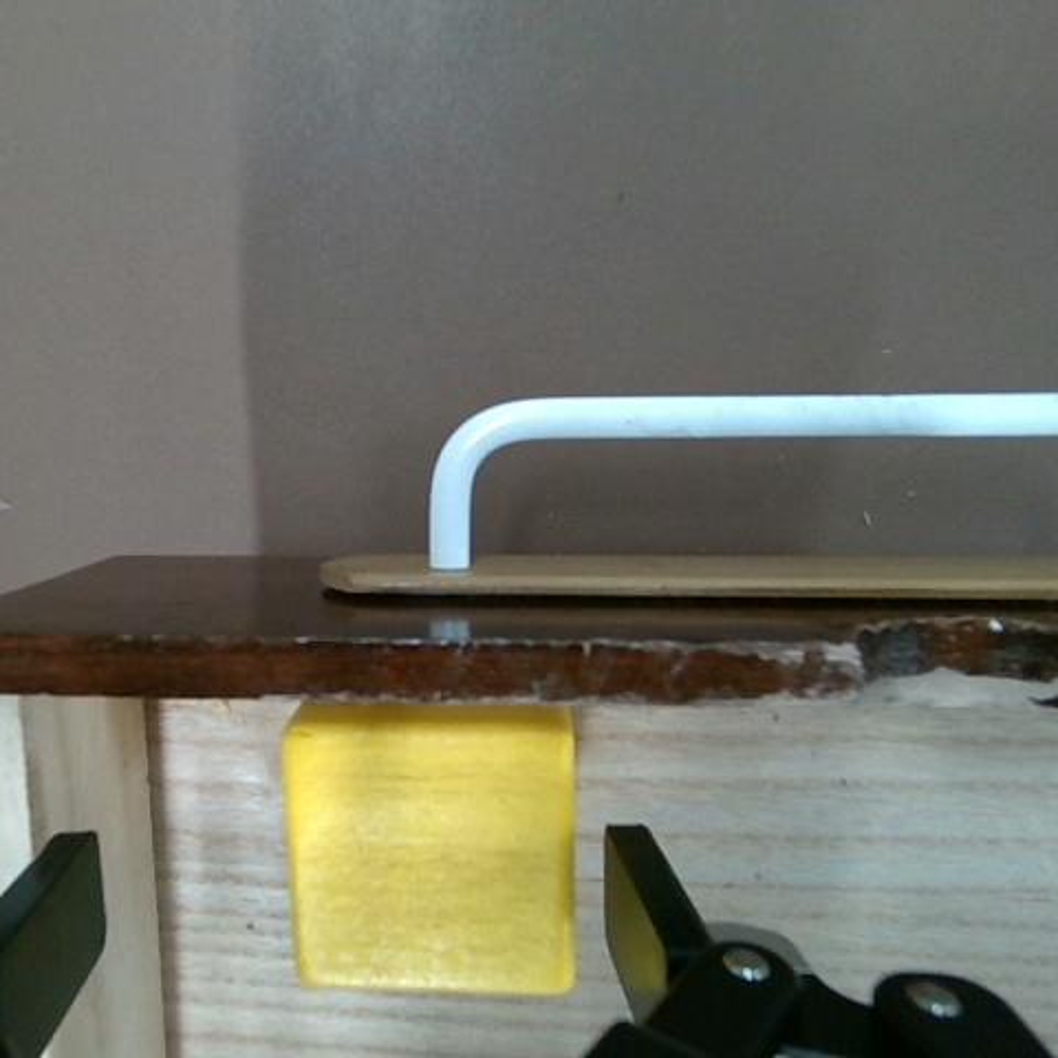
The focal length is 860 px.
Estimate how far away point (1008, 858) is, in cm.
18.6
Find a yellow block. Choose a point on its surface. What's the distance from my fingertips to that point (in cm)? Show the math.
Where the fingertips would meet: pixel (355, 843), depth ≈ 16.4 cm
Yellow block: pixel (433, 814), depth ≈ 14.6 cm
Forward = object depth - fingertip depth = 14.6 - 16.4 = -1.8 cm
Right of the fingertips ≈ 1.5 cm
Down from the fingertips ≈ -1.1 cm
Straight-line distance = √(forward² + right² + down²) = √((-1.8)² + 1.5² + (-1.1)²) = 2.6 cm
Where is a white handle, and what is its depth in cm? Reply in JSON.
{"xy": [918, 413], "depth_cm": 13.8}
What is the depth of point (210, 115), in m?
0.253
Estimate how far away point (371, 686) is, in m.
0.120
